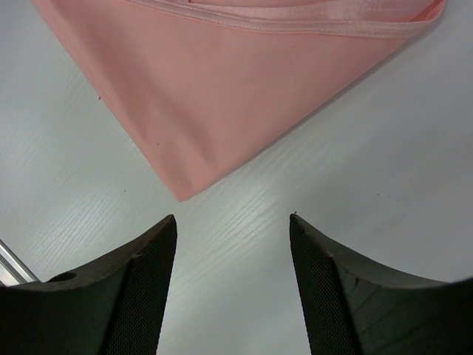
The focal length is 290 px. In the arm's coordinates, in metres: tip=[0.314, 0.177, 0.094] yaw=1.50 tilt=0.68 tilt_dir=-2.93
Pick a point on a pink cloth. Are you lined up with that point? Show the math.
Pink cloth: pixel (204, 80)
Going straight down, the gripper lands at: (255, 181)
Gap right in the picture ≈ -0.040 m
Gap up in the picture ≈ 0.077 m
Picture right, in the arm's axes = (cos(yaw), sin(yaw)) = (cos(1.50), sin(1.50)) = (0.071, 0.997)
Picture up, in the arm's axes = (-sin(yaw), cos(yaw)) = (-0.997, 0.071)
Move = gap right × picture right + gap up × picture up = -0.040 × (0.071, 0.997) + 0.077 × (-0.997, 0.071) = (-0.080, -0.034) m
Target = tip + move = (0.314, 0.177) + (-0.080, -0.034) = (0.234, 0.143) m
Length of the move = √((-0.080)² + (-0.034)²) = 0.087 m
Lined up (within 0.02 m)? 0.087 ≥ 0.02, so no
